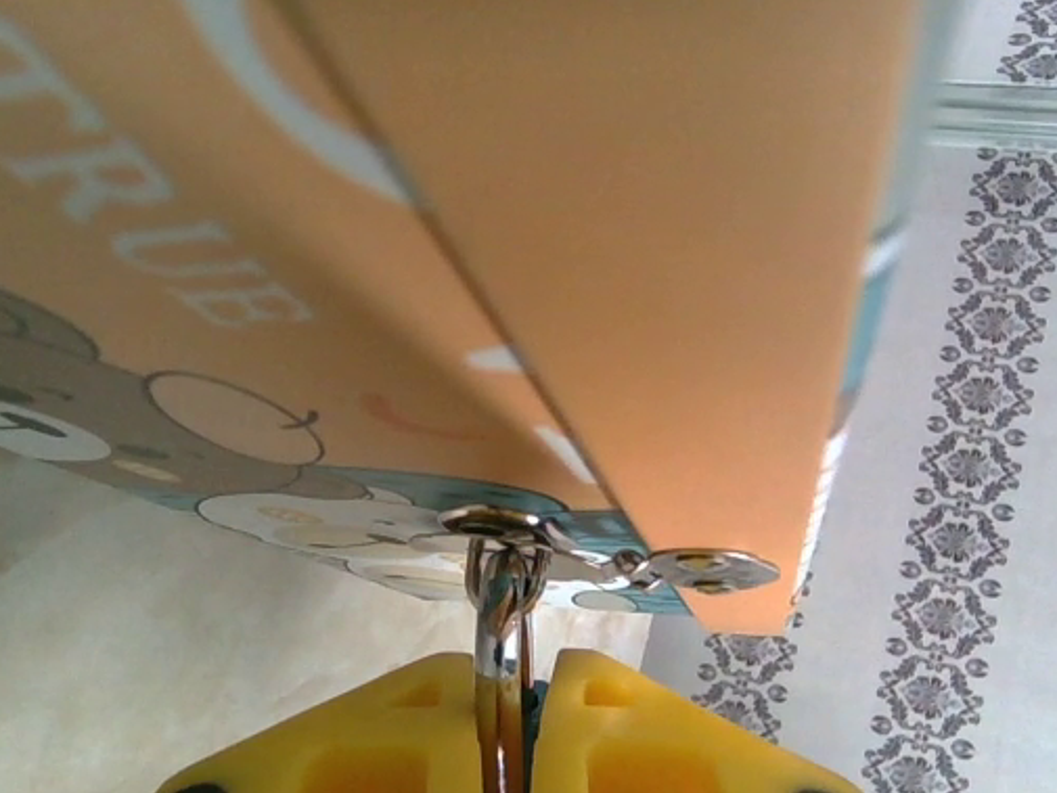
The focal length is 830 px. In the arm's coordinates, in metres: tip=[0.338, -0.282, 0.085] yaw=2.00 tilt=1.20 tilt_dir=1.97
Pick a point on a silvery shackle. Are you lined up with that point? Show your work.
Silvery shackle: at (503, 616)
Spot straight below the gripper: (56, 558)
Gap right in the picture ≈ -0.009 m (measured in the arm's xy plane; from this camera angle, the point appears right of the landing spot)
Gap up in the picture ≈ 0.023 m (measured in the arm's xy plane; from this camera angle, the point appears below the landing spot)
Picture right, in the arm's axes = (cos(yaw), sin(yaw)) = (cos(2.00), sin(2.00)) = (-0.416, 0.909)
Picture up, in the arm's axes = (-sin(yaw), cos(yaw)) = (-0.909, -0.416)
Move = gap right · picture right + gap up · picture up = -0.009 · (-0.416, 0.909) + 0.023 · (-0.909, -0.416) = (-0.017, -0.018) m
New position = tip + move = (0.338, -0.282) + (-0.017, -0.018) = (0.321, -0.300) m
Distance to move = √((-0.017)² + (-0.018)²) = 0.025 m
Lined up (within 0.02 m)? 0.025 ≥ 0.02, so no
